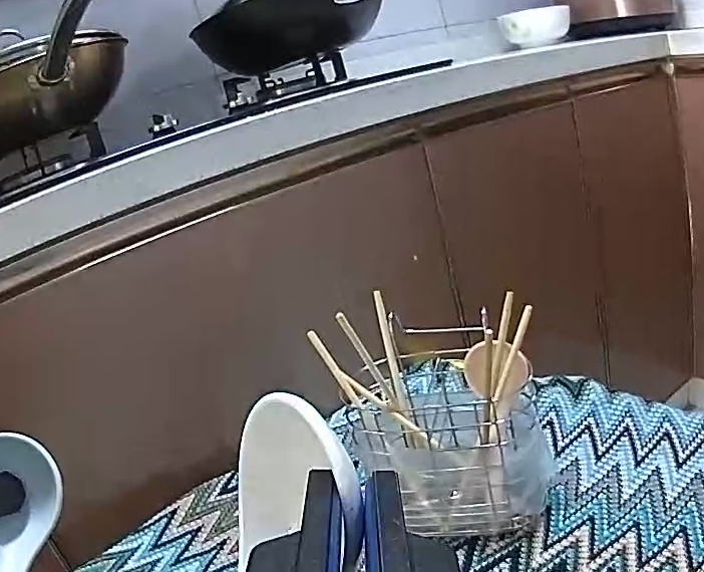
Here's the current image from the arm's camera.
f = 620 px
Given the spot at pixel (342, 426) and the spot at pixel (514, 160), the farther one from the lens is the spot at pixel (514, 160).
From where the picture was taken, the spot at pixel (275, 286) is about 652 millimeters away.
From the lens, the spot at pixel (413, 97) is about 694 millimeters away.
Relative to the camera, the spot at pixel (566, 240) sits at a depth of 885 millimeters.
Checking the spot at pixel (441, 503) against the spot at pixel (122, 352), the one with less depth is the spot at pixel (441, 503).
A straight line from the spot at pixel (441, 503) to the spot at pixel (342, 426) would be 223 millimeters long.
